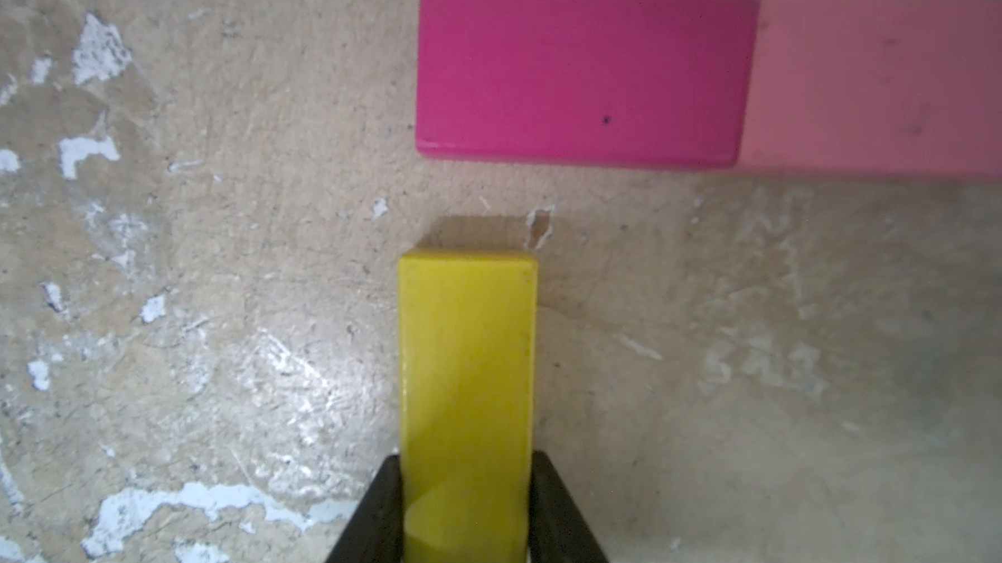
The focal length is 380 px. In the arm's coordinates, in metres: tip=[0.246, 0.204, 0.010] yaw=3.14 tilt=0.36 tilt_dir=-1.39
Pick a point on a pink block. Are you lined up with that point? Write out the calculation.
Pink block: pixel (876, 72)
Spot straight below the gripper: (464, 476)
Error right in the image ≈ 0.074 m
Error up in the image ≈ 0.084 m
Image right, in the arm's axes = (cos(yaw), sin(yaw)) = (cos(3.14), sin(3.14)) = (-1.000, 0.002)
Image up, in the arm's axes = (-sin(yaw), cos(yaw)) = (-0.002, -1.000)
Move = error right × image right + error up × image up = 0.074 × (-1.000, 0.002) + 0.084 × (-0.002, -1.000) = (-0.074, -0.084) m
New position = tip + move = (0.246, 0.204) + (-0.074, -0.084) = (0.172, 0.120) m
Length of the move = √((-0.074)² + (-0.084)²) = 0.112 m
Lined up (within 0.02 m)? 0.112 ≥ 0.02, so no
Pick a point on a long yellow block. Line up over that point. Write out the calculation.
Long yellow block: pixel (466, 296)
Spot straight below the gripper: (464, 476)
Error right in the image ≈ 0.001 m
Error up in the image ≈ 0.045 m
Image right, in the arm's axes = (cos(yaw), sin(yaw)) = (cos(3.14), sin(3.14)) = (-1.000, 0.002)
Image up, in the arm's axes = (-sin(yaw), cos(yaw)) = (-0.002, -1.000)
Move = error right × image right + error up × image up = 0.001 × (-1.000, 0.002) + 0.045 × (-0.002, -1.000) = (-0.001, -0.045) m
New position = tip + move = (0.246, 0.204) + (-0.001, -0.045) = (0.245, 0.159) m
Length of the move = √((-0.001)² + (-0.045)²) = 0.045 m
Already lined up (within 0.02 m)? 0.045 ≥ 0.02, so no
